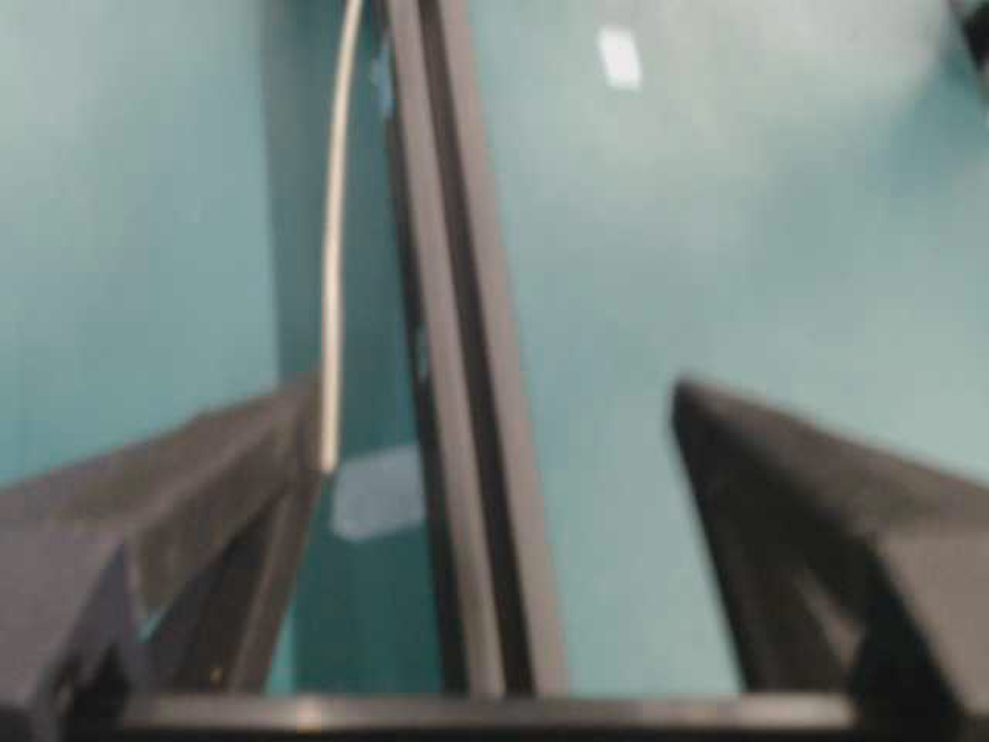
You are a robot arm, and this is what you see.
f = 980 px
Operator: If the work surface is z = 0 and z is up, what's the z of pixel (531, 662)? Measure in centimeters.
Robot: Its height is 3.3 centimeters.
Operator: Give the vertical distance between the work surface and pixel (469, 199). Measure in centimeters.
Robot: Its height is 3.5 centimeters.
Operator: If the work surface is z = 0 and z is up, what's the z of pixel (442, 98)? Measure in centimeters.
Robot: Its height is 3.3 centimeters.
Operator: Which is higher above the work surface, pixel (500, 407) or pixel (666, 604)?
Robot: Pixel (500, 407) is higher.
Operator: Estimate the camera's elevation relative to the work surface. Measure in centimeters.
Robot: It's 21.6 centimeters up.
